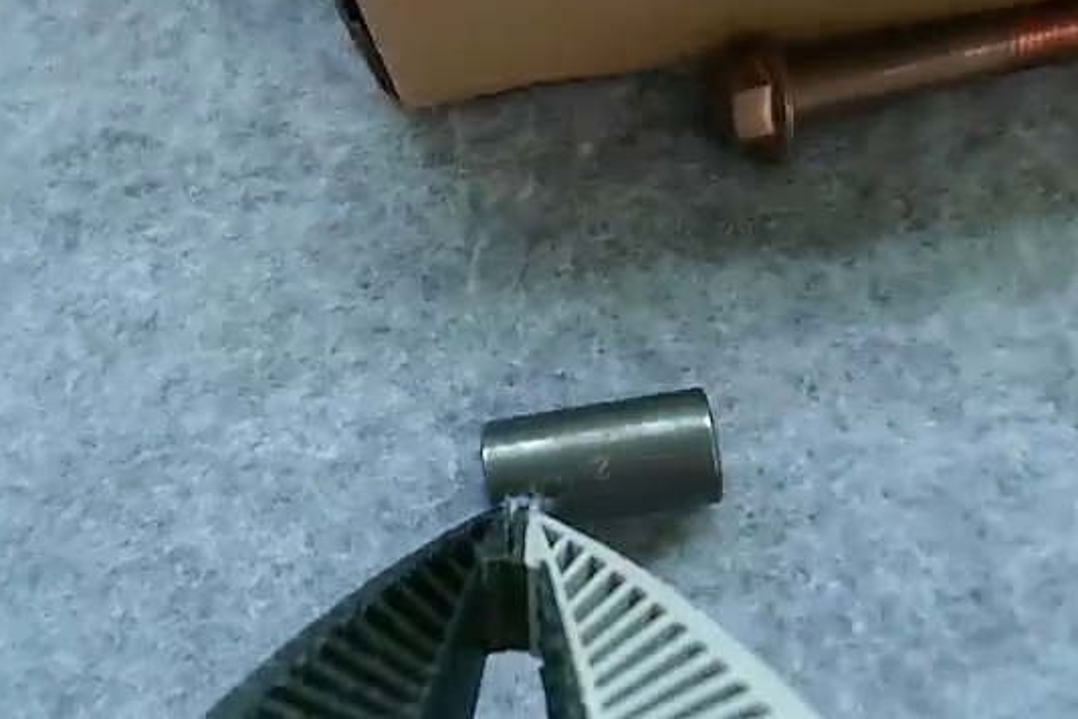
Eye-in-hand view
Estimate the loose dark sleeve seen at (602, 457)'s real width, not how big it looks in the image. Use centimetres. About 1.6 centimetres across.
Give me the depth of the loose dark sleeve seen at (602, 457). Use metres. About 0.131 metres.
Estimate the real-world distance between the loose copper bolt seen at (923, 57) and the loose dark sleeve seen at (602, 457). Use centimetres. I'd say 8.5 centimetres.
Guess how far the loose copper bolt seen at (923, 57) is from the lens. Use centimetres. Roughly 14.9 centimetres from the viewpoint.
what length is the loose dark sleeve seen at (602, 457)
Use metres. Around 0.034 metres long.
